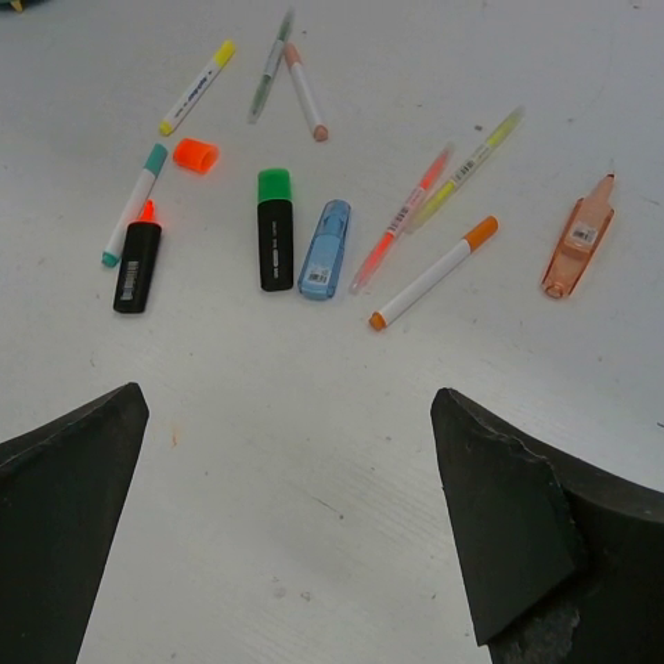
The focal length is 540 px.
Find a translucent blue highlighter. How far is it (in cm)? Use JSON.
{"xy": [317, 284], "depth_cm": 38.3}
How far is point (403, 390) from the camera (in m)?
0.35
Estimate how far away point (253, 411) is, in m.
0.36
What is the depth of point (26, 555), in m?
0.09
